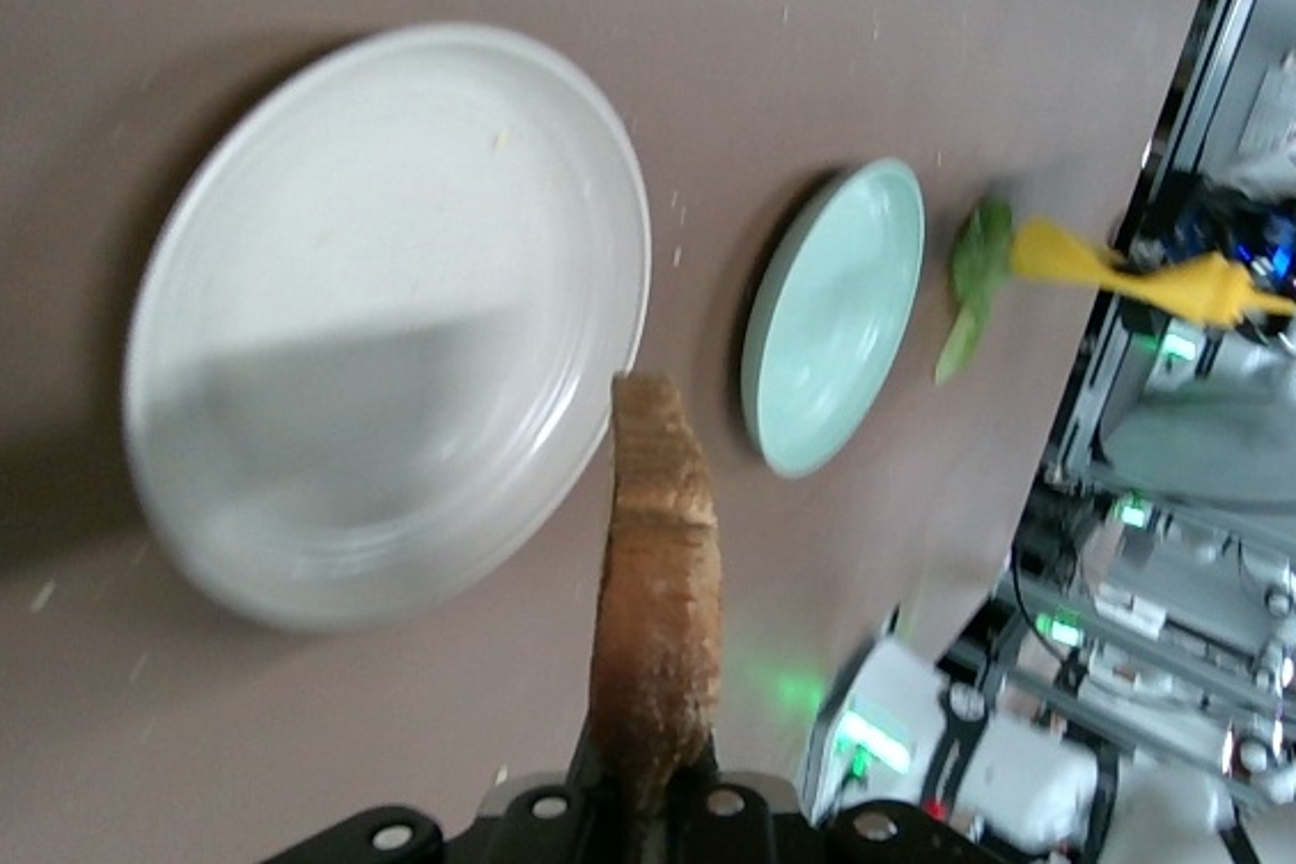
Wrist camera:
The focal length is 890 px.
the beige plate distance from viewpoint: 28.1 centimeters
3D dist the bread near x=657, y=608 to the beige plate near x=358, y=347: 18.6 centimeters
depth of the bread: 13.3 centimeters
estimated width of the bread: 1.9 centimeters
